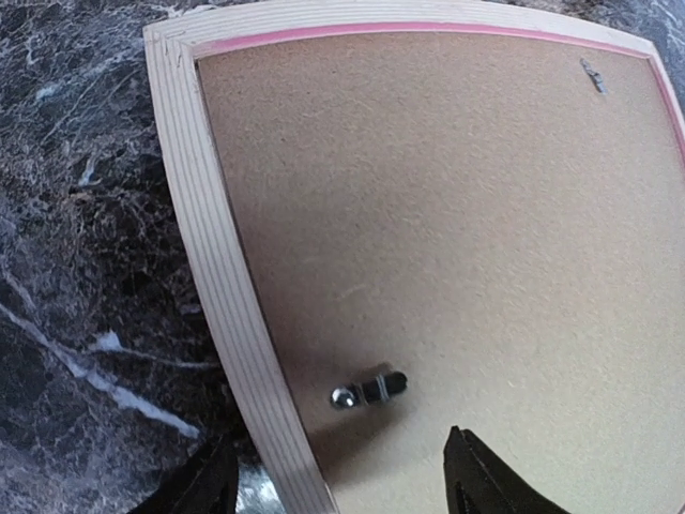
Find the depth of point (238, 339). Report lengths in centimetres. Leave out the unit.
9.8
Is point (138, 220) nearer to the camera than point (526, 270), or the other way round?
point (138, 220)
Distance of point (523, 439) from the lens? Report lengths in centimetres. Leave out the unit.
12.2
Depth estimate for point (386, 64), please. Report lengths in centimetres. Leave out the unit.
12.3
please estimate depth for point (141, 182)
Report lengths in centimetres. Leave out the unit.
10.5
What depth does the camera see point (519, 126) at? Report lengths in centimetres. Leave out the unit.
13.4
